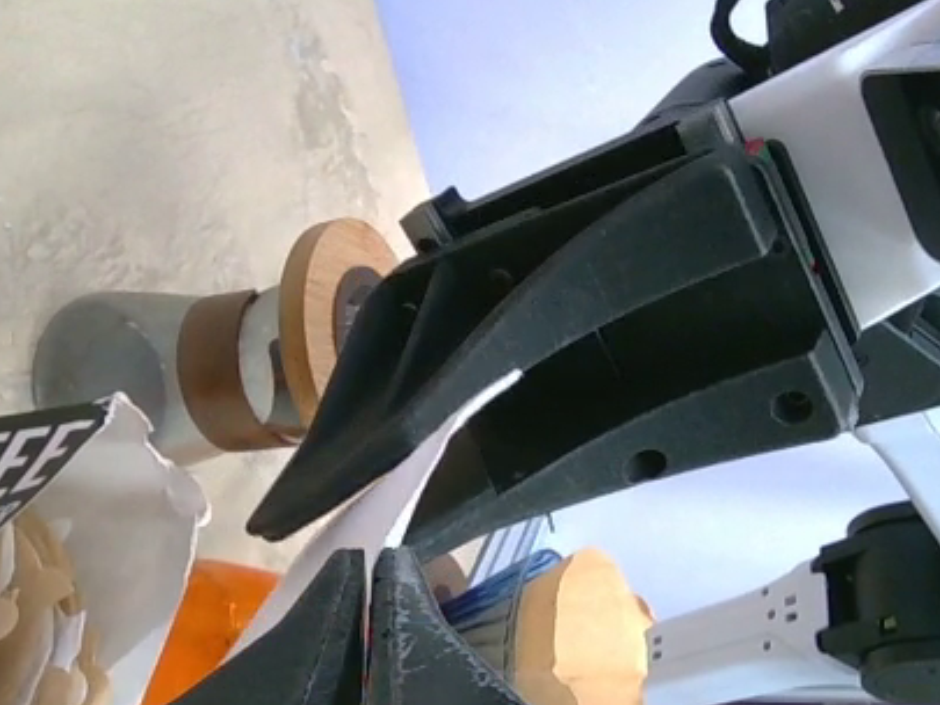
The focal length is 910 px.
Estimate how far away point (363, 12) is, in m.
0.72
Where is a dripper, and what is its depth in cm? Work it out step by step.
Position in the image: (219, 365)
Edge pixels: (204, 295), (252, 450)
Apparent span = sqrt((252 - 204)^2 + (450 - 295)^2) = 162 px
Physical span: about 6.8 cm
Depth = focal length * physical span / apparent span = 910 * 6.8 / 162 = 38.2 cm
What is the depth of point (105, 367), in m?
0.40
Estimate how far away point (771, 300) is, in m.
0.18
